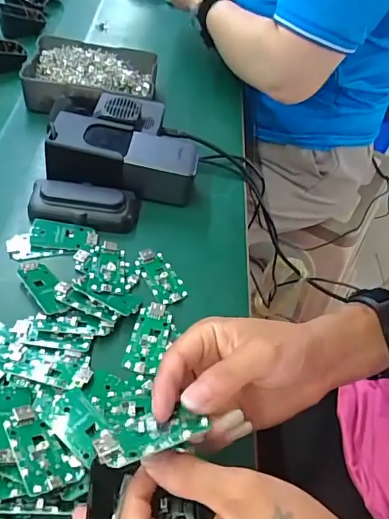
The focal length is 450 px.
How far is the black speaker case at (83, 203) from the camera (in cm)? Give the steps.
Endpoints: (29, 197), (138, 214)
True span ≈ 11.3 cm
Span in pixels = √((138 − 29)² + (214 − 197)²) = 110 px
Distance from the camera = focal length × true span / span in pixels = 450 × 11.3 / 110 = 46.2 cm
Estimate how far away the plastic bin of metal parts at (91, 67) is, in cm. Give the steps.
Endpoints: (19, 72), (155, 84)
True span ≈ 17.7 cm
Span in pixels = √((155 − 19)² + (84 − 72)²) = 137 px
Distance from the camera = focal length × true span / span in pixels = 450 × 17.7 / 137 = 58.1 cm
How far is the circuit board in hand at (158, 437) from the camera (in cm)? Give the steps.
Endpoints: (96, 457), (207, 417)
True span ≈ 6.5 cm
Span in pixels = √((207 − 96)² + (457 − 417)²) = 118 px
Distance from the camera = focal length × true span / span in pixels = 450 × 6.5 / 118 = 24.8 cm
